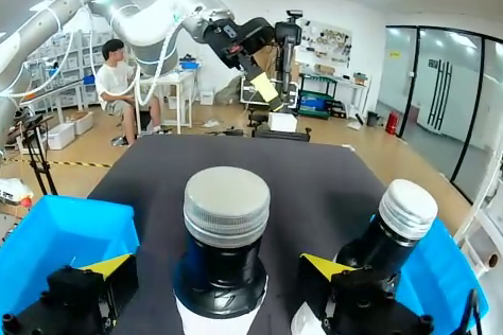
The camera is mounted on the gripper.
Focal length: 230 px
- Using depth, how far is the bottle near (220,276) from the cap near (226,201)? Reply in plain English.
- The cap near (226,201) lies at a distance from the bottle near (220,276) of about 0.042 m.
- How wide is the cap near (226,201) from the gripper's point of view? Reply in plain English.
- The cap near (226,201) is approximately 0.037 m in width.
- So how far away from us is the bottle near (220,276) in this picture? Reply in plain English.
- The camera is separated from the bottle near (220,276) by 0.107 m.
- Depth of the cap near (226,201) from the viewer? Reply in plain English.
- The cap near (226,201) sits 0.093 m from the camera.
